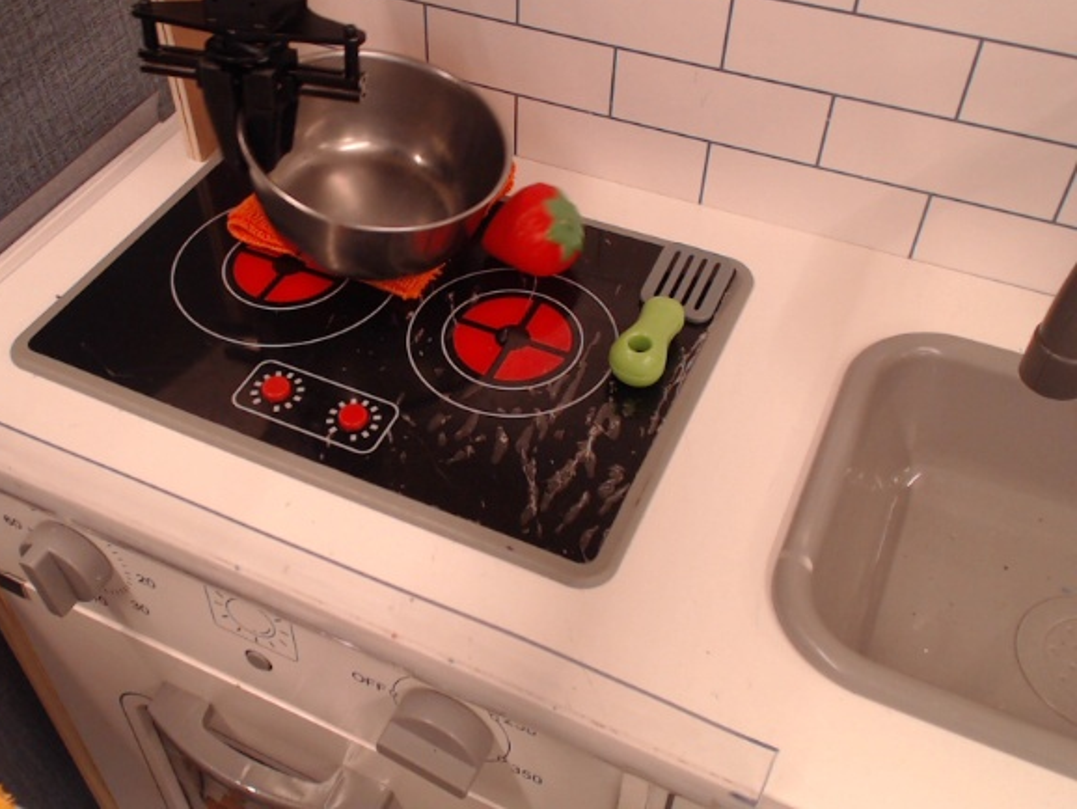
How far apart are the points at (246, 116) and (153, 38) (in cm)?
5.1
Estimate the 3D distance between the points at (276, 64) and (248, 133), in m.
0.05
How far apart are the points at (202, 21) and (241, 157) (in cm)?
6.3
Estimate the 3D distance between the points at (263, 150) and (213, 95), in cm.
3.1
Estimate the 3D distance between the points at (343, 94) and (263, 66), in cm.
3.5
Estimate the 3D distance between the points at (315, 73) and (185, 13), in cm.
6.1
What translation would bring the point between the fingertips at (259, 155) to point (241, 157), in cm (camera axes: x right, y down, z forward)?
-0.7, 0.2, -0.5
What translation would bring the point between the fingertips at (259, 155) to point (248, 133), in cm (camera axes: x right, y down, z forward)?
-0.5, -1.0, -0.2
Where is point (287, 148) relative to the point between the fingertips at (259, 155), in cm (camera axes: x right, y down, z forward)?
1.2, -0.4, 0.3
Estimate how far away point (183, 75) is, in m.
0.50
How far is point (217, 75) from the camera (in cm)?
48.1
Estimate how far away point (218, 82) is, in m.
0.48
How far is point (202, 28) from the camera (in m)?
0.47
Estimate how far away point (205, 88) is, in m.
0.49
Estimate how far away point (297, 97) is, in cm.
49.8
